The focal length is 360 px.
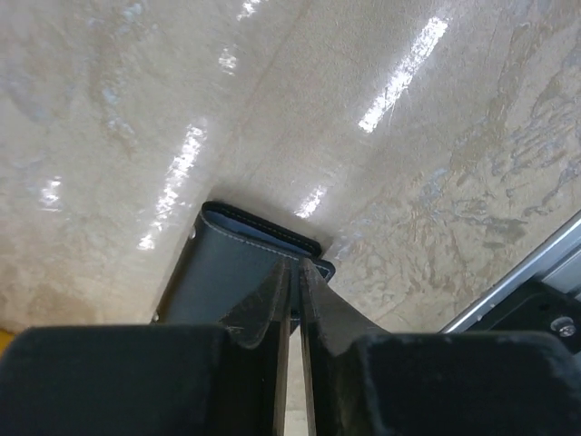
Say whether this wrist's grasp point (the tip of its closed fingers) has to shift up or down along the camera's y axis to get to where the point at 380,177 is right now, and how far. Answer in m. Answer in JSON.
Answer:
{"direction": "up", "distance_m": 0.041}

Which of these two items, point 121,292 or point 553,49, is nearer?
point 553,49

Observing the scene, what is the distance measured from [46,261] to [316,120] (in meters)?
0.180

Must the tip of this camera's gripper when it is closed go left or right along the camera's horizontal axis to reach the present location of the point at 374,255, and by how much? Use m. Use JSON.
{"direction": "right", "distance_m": 0.046}

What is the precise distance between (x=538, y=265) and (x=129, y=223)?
237 mm

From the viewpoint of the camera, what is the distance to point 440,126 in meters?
0.166

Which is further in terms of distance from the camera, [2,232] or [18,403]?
[2,232]

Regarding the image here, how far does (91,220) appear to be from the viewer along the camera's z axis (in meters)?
0.195

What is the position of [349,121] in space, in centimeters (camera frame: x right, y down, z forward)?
(2.4, -4.7, 16.4)

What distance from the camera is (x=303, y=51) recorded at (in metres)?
0.148

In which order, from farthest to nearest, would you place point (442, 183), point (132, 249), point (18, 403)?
point (132, 249)
point (442, 183)
point (18, 403)

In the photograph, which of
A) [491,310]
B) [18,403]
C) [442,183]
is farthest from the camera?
[491,310]

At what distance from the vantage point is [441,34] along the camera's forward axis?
0.144m

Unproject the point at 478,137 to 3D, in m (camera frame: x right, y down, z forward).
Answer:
(0.086, -0.041, 0.168)

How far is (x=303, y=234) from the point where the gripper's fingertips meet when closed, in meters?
0.053

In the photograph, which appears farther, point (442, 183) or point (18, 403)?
point (442, 183)

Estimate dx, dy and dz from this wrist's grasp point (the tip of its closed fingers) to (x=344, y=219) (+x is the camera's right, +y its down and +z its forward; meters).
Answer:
(0.027, -0.020, 0.045)

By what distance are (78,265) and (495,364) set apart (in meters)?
0.236

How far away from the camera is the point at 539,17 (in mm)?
141

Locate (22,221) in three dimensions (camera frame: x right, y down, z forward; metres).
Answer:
(-0.153, -0.001, 0.196)

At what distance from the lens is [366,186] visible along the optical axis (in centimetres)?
18.3

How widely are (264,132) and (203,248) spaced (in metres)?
0.066

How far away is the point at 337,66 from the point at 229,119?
5.3cm

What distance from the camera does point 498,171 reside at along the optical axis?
17.8 cm

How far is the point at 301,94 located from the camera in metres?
0.158

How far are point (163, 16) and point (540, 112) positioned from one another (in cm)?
16.9

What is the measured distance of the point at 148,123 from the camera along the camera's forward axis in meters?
0.165
